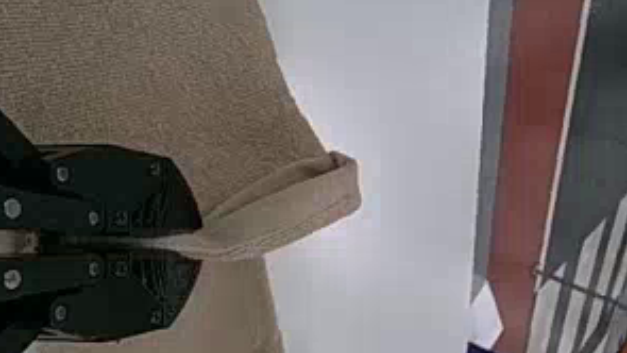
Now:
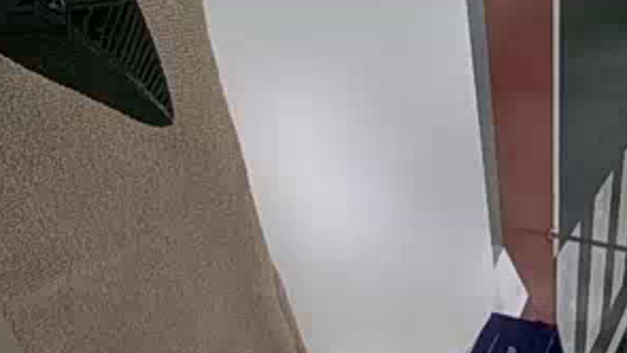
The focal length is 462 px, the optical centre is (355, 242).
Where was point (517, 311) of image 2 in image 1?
[489, 343]
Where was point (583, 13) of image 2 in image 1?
[603, 64]
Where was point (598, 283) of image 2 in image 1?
[572, 324]
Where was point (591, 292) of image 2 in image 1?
[565, 331]
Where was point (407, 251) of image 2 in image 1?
[393, 311]
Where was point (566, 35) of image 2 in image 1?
[583, 83]
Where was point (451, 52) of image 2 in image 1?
[462, 145]
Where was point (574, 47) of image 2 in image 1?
[589, 96]
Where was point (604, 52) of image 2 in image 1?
[617, 103]
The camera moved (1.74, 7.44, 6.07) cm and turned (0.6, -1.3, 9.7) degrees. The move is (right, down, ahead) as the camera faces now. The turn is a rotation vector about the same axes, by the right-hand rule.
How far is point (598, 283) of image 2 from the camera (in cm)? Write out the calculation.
Same point in image 1: (572, 324)
Lens distortion: small
With the camera's turn undone = (572, 324) rotated by (-0.6, 1.3, -9.7) degrees = (597, 291)
Disparity in y = 291 - 283 = 8 px, too small to triangulate
Estimated depth: about 503.2 cm
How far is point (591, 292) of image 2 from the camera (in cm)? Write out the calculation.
Same point in image 1: (565, 331)
Lens distortion: small
With the camera's turn undone = (565, 331) rotated by (-0.6, 1.3, -9.7) degrees = (591, 299)
Disparity in y = 299 - 292 = 7 px, too small to triangulate
Estimated depth: about 488.8 cm
